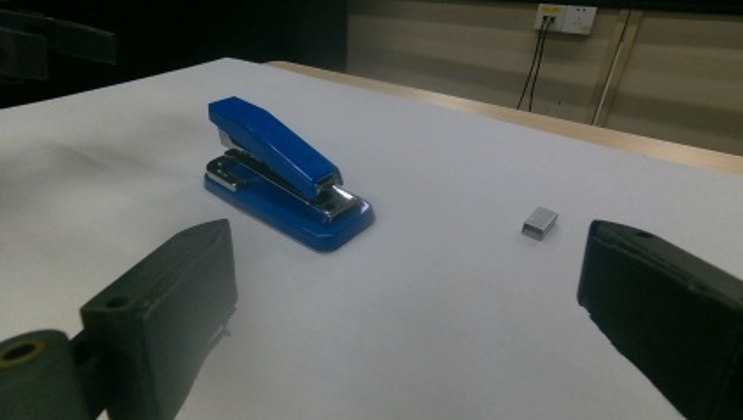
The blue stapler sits 25.1 cm from the camera.
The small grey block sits 23.1 cm from the camera.
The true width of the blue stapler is 5.6 cm.
